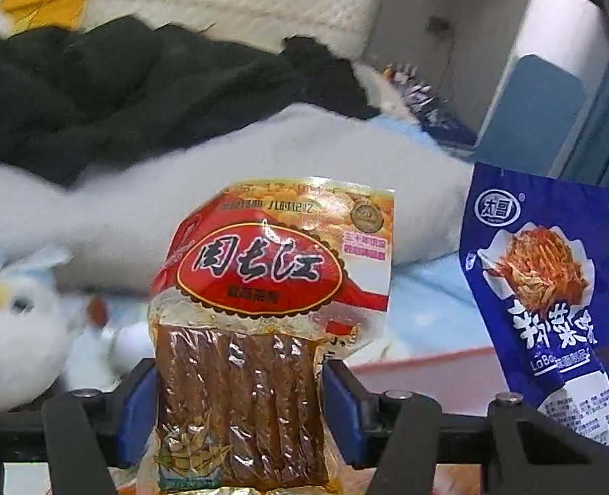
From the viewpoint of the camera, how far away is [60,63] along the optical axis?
0.686m

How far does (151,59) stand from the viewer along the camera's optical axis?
794 mm

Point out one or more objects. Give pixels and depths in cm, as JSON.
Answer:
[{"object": "upright red-and-gold snack packet", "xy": [267, 343], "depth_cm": 15.2}]

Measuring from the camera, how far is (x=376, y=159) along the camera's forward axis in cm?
88.3

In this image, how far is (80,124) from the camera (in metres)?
0.637

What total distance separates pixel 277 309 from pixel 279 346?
0.47 inches

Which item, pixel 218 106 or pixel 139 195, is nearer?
pixel 139 195

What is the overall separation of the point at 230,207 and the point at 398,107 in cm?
157.6

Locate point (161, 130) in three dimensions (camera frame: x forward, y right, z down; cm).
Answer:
(71.3, -20.9, -17.5)

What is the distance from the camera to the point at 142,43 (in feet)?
2.550

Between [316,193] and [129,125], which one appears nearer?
[316,193]

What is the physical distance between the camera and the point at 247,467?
5.35 inches

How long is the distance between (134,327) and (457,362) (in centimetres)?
32.6

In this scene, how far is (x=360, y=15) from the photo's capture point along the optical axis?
1.917 m

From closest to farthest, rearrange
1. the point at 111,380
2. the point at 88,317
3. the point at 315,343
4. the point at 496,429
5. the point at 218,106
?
the point at 496,429 < the point at 315,343 < the point at 111,380 < the point at 88,317 < the point at 218,106

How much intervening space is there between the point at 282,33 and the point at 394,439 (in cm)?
194.0

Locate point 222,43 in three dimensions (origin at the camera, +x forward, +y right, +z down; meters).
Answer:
(1.002, -0.166, -0.436)

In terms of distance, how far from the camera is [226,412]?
0.142 metres
